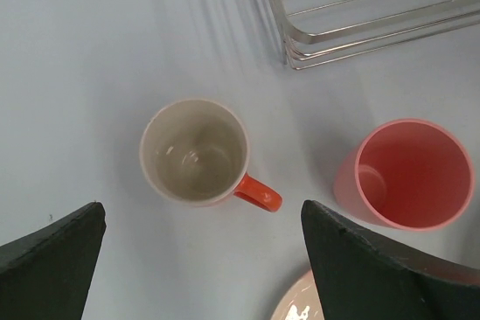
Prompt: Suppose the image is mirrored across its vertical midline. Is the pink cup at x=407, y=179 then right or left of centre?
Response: left

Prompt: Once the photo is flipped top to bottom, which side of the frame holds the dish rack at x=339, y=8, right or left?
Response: right

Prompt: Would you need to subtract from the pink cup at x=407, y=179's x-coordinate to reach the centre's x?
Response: yes

